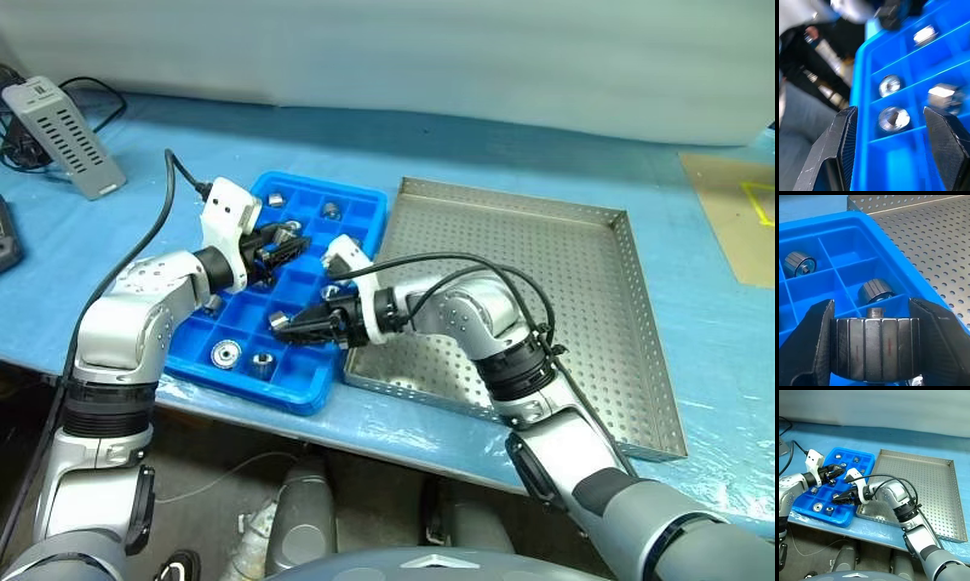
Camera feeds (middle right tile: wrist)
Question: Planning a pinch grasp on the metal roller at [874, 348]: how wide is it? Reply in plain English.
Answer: 3.2 cm

